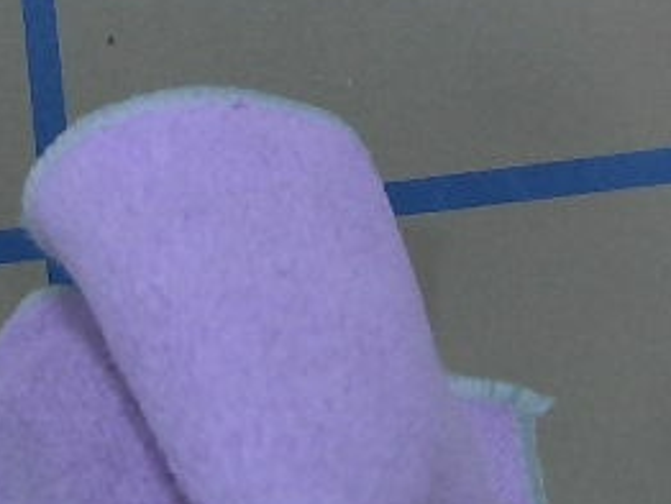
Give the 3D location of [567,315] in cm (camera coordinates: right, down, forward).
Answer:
(7.0, 1.9, 37.8)

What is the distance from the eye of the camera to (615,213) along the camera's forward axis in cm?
37.8

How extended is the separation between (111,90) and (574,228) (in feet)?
0.496

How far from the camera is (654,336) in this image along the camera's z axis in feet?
1.241

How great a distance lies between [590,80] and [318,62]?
8.4 cm

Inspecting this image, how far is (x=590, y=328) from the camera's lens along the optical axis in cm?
37.8

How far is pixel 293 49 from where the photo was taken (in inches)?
14.76

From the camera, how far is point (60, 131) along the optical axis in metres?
0.372

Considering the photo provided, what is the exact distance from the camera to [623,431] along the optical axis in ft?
1.240

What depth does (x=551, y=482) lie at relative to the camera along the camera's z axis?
1.238 ft

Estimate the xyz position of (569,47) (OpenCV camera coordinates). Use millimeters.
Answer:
(73, -64, 378)

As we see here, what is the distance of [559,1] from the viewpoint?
0.378m

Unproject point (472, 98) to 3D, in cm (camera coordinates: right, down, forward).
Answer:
(4.3, -4.8, 37.7)

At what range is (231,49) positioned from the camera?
37.4cm
